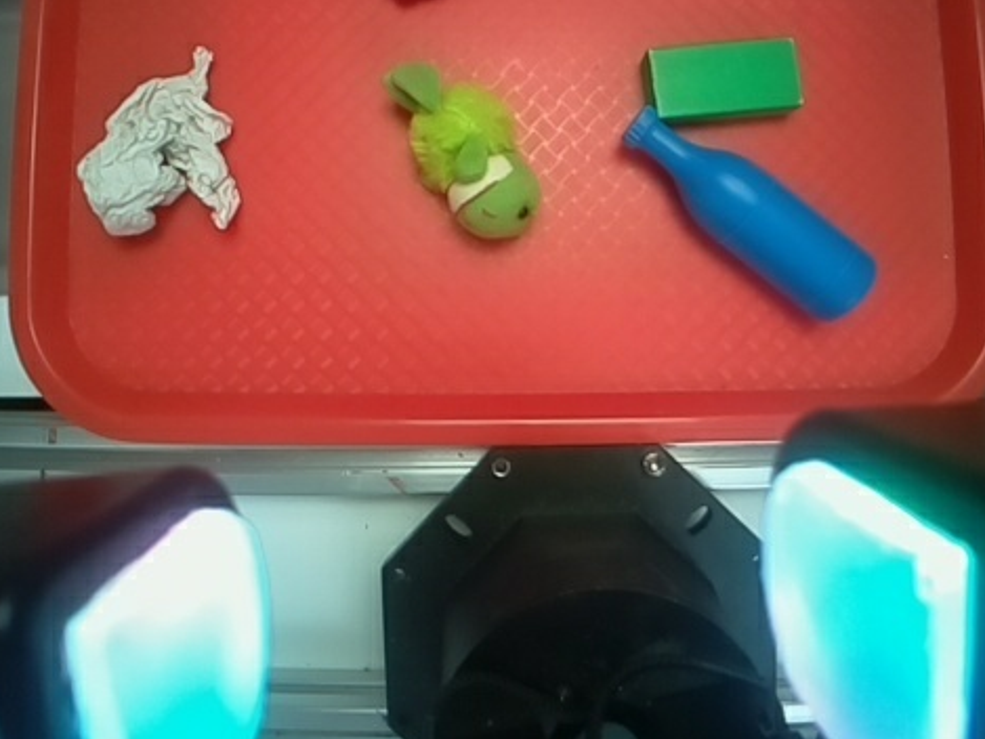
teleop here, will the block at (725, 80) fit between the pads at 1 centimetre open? no
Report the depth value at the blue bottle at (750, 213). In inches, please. ~10.2 inches
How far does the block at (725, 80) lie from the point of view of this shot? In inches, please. ~10.7 inches
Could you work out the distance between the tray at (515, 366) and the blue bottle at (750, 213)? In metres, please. ~0.110 metres
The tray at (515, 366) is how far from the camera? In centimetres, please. ~28.2 centimetres
